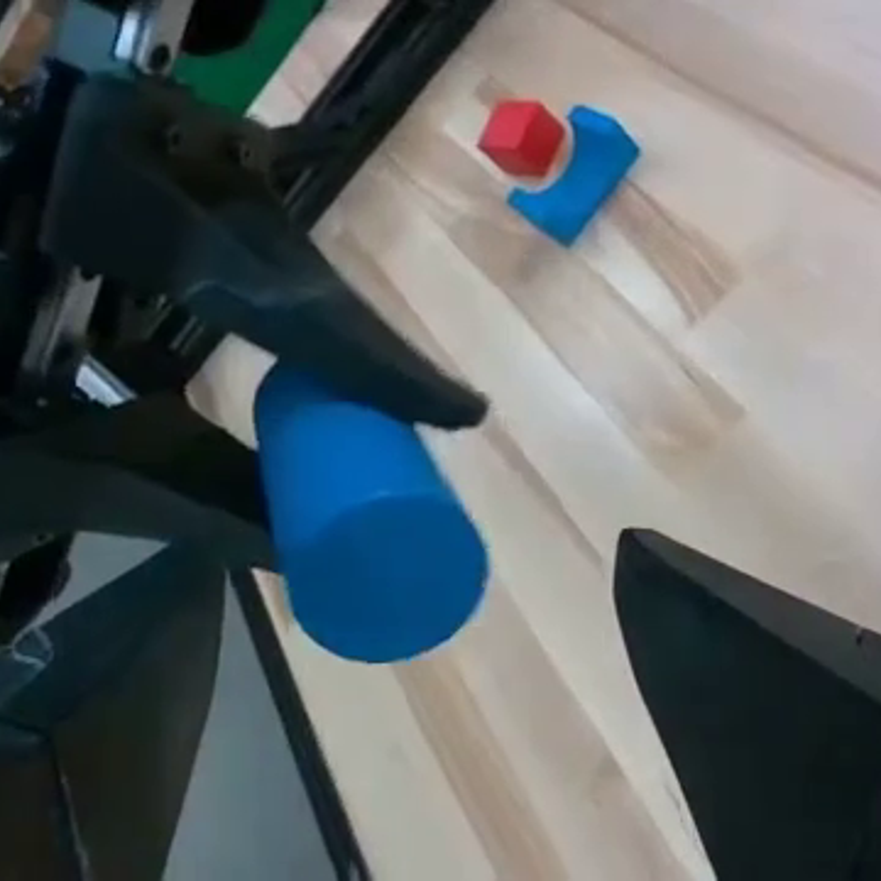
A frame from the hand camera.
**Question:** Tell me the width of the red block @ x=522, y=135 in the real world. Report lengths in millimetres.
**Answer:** I'd put it at 42 millimetres.

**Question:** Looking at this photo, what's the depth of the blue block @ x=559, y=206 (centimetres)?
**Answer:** It's roughly 40.3 centimetres from the lens.

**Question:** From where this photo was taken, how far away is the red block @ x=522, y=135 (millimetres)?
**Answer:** The camera is 422 millimetres from the red block @ x=522, y=135.

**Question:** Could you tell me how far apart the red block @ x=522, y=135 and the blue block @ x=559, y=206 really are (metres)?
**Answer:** ~0.050 metres

